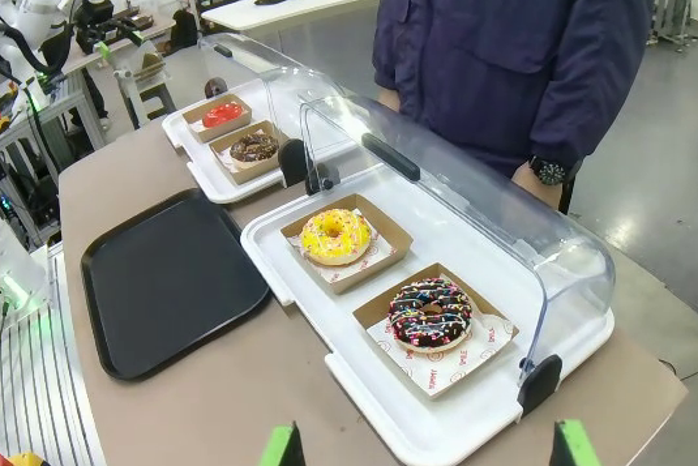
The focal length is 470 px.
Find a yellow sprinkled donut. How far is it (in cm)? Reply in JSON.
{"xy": [334, 235], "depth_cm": 63.6}
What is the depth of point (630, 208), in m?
2.123
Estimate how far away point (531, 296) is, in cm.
57.4
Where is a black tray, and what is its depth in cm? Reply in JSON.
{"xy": [171, 281], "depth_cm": 62.9}
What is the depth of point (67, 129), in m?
2.233
